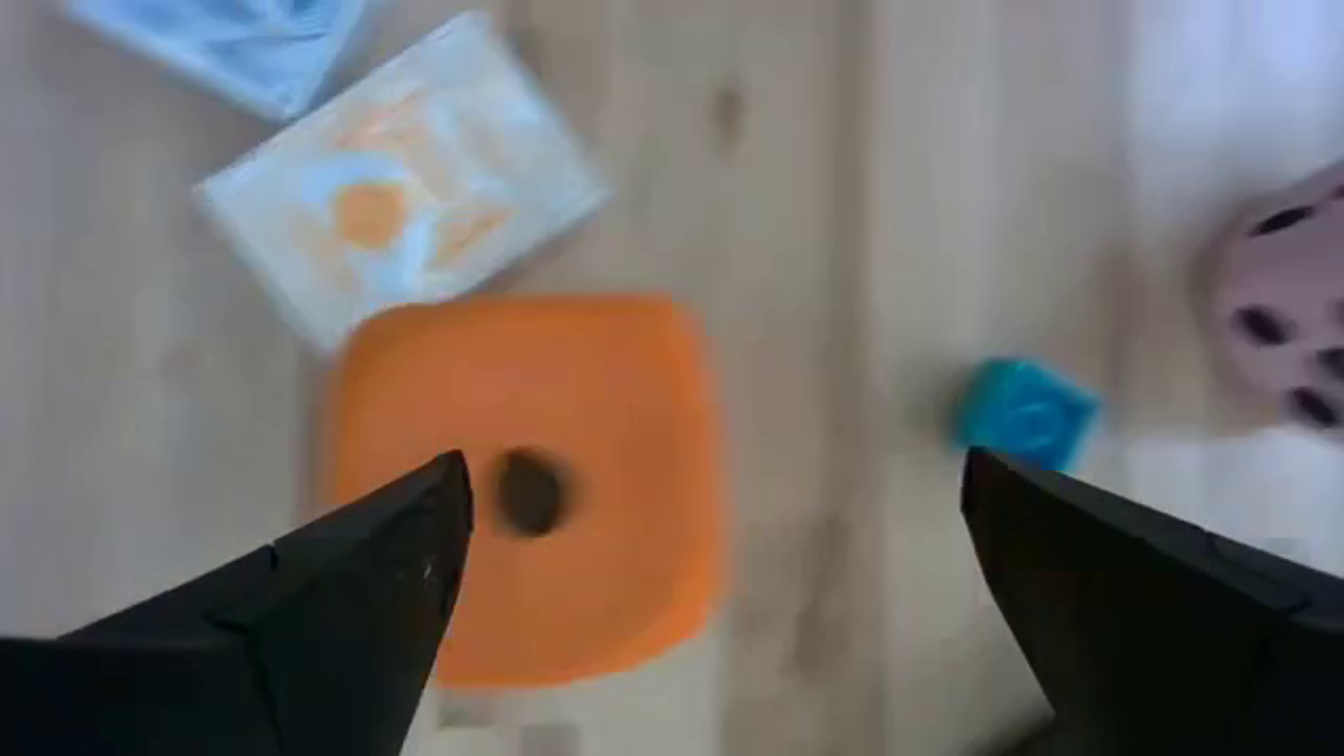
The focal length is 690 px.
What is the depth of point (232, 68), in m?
0.185
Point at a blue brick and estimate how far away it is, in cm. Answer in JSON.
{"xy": [1030, 412], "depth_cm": 21.5}
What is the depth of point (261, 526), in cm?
20.3
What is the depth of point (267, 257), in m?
0.186
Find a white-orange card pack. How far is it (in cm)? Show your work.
Location: (408, 190)
Endpoints: (265, 283), (544, 101)
Apparent size = √((544 − 265)² + (283 − 101)²) = 333 px
True size ≈ 9.3 cm
Depth = focal length × true size / apparent size = 690 × 9.3 / 333 = 19.3 cm
